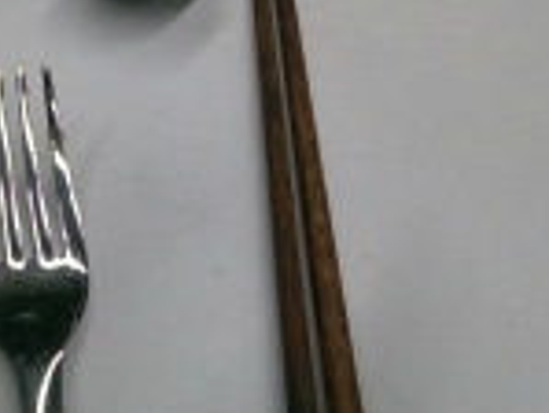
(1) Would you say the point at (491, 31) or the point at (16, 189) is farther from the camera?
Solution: point at (491, 31)
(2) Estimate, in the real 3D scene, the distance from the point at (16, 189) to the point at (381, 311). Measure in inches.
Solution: 3
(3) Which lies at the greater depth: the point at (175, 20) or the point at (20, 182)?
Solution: point at (175, 20)
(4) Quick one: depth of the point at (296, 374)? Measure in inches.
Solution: 6
